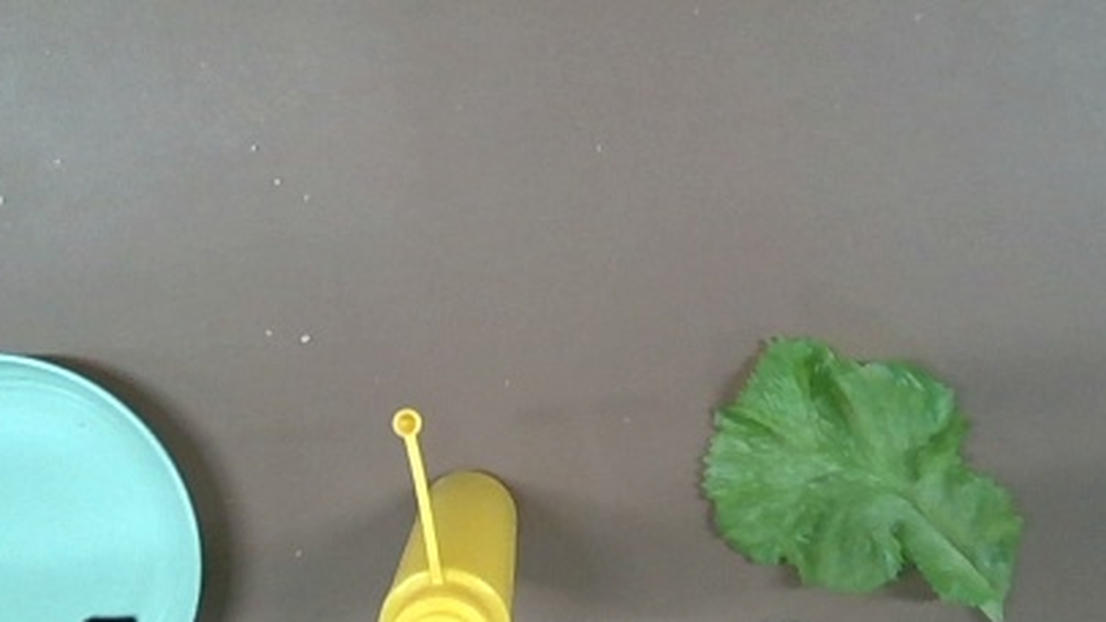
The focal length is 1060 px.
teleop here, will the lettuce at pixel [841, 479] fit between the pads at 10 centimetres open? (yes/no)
No.

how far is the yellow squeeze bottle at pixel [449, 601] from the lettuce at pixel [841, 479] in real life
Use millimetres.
About 218 millimetres.

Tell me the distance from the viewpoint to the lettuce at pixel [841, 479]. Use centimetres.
About 49.6 centimetres.

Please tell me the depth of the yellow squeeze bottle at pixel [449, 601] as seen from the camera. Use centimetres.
About 36.6 centimetres.

